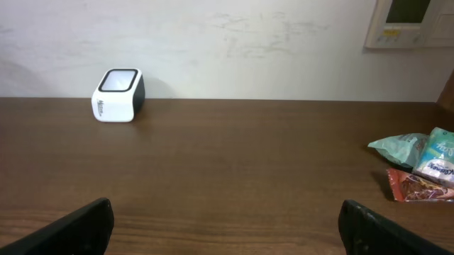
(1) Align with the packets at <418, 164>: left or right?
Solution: Right
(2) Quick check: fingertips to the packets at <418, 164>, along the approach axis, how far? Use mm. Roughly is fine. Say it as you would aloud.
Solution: Two hundred nineteen millimetres
